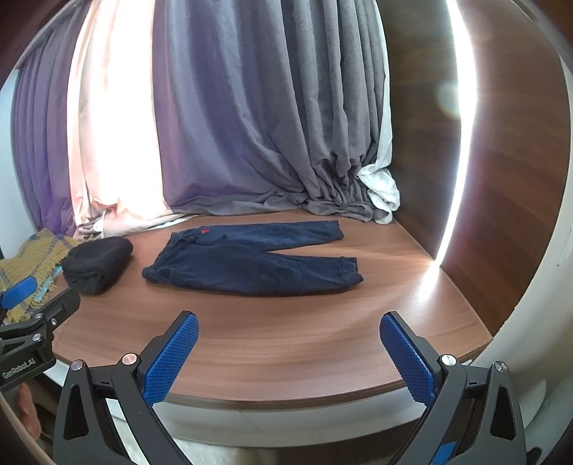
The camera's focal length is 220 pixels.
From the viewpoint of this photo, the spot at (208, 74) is 543 mm away.
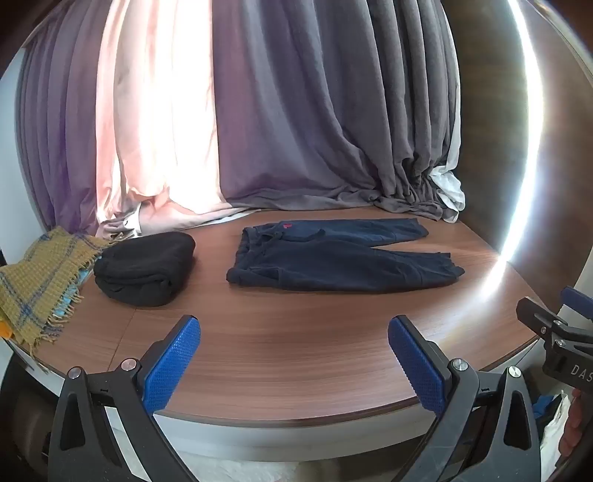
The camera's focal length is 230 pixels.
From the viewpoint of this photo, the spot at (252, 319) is 369 mm away.
